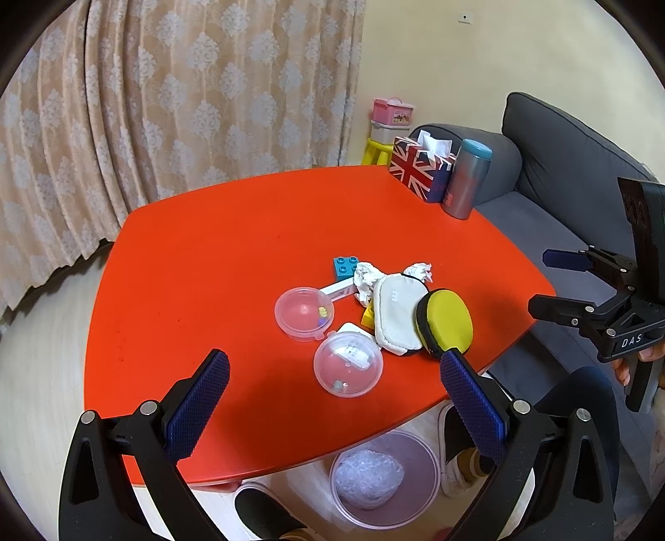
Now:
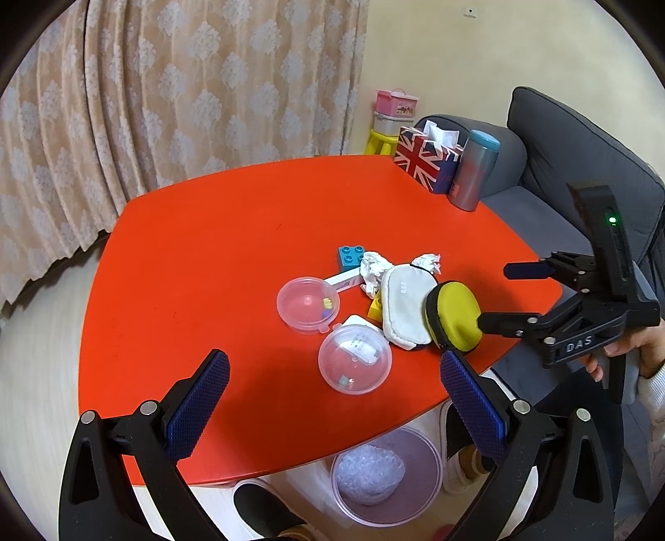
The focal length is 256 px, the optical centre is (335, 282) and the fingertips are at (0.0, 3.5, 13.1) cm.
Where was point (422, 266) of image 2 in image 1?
[413, 275]
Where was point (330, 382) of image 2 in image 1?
[325, 386]
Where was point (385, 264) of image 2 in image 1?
[378, 274]
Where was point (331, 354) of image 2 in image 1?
[326, 360]
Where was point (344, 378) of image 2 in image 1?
[338, 382]
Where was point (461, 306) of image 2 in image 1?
[451, 312]
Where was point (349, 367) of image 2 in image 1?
[343, 372]
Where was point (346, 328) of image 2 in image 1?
[340, 335]
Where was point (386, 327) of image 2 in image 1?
[378, 334]
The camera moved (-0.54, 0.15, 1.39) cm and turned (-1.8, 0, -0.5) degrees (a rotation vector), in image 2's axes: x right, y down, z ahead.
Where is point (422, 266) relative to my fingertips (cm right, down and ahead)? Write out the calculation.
Same point in image 1: (413, 275)
Lens distortion: small
Corrected for the turn = (413, 275) rotated by (1.8, 0, 0.5) degrees = (413, 268)
Disparity in x = 413 - 422 = -9 px, too small to triangulate
Depth ≈ 27.7 cm
Right of the camera ≈ 9.8 cm
Down from the camera ≈ -1.8 cm
Offset = (right, down, depth) - fingertips = (9.8, -1.8, 27.7) - (0.0, 3.5, 13.1) = (9.8, -5.3, 14.6) cm
If I closed now, would that point be between the fingertips? no
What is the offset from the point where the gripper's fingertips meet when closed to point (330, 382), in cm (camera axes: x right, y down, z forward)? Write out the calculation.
Same point in image 1: (325, 386)
Lens distortion: small
Corrected for the turn = (325, 386) rotated by (1.8, 0, 0.5) degrees = (324, 377)
Disparity in x = 324 - 330 = -6 px, too small to triangulate
Depth ≈ 19.6 cm
Right of the camera ≈ -0.4 cm
Down from the camera ≈ 8.1 cm
Offset = (right, down, depth) - fingertips = (-0.4, 8.1, 19.6) - (0.0, 3.5, 13.1) = (-0.4, 4.6, 6.5) cm
If I closed now, would that point be between the fingertips? no
